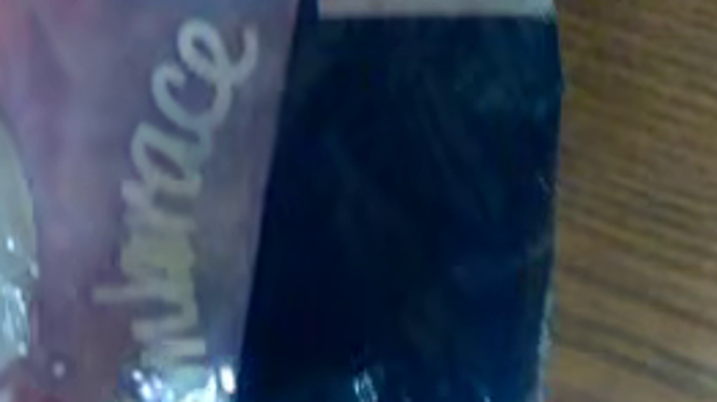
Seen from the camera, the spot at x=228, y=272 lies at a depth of 9.3 centimeters.
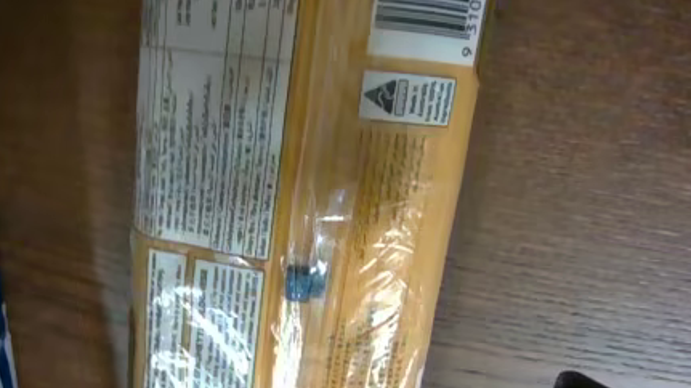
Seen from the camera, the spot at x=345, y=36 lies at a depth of 11.9 centimeters.
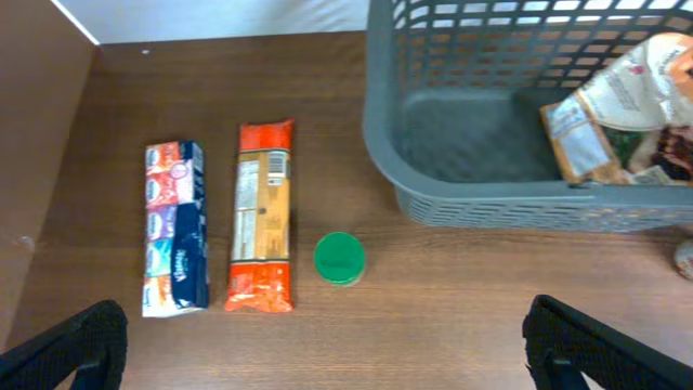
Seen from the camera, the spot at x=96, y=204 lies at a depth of 59.7 centimeters.
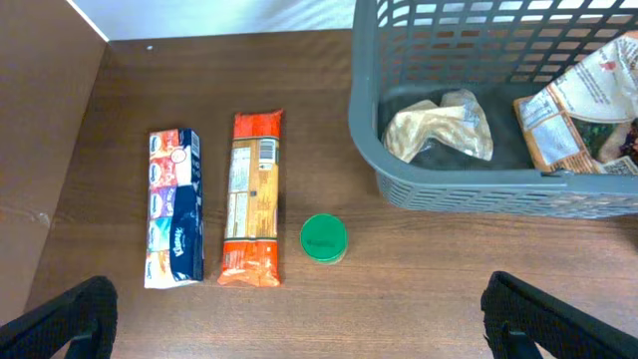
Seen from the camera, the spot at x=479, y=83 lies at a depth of 55.0 centimeters.
